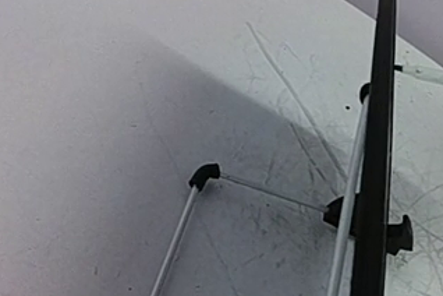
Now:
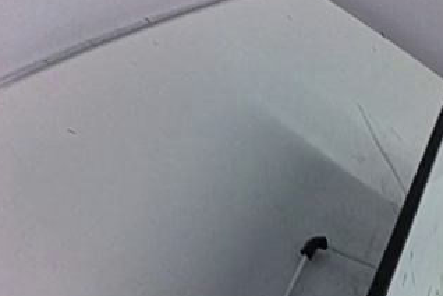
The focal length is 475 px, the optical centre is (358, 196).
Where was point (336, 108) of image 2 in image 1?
[221, 26]
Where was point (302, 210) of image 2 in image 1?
[188, 136]
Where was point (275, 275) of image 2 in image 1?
[159, 215]
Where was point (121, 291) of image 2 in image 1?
out of view
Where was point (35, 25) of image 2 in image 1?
out of view
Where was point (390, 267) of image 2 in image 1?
moved
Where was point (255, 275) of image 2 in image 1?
[136, 217]
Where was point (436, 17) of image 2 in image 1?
out of view
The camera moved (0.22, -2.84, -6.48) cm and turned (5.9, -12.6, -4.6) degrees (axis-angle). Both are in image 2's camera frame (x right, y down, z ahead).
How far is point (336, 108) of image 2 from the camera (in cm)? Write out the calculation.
In image 1: (221, 26)
Lens distortion: too large to triangulate
Depth ~ 54.5 cm
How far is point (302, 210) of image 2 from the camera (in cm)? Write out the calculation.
In image 1: (188, 136)
Lens distortion: too large to triangulate
Depth ~ 43.4 cm
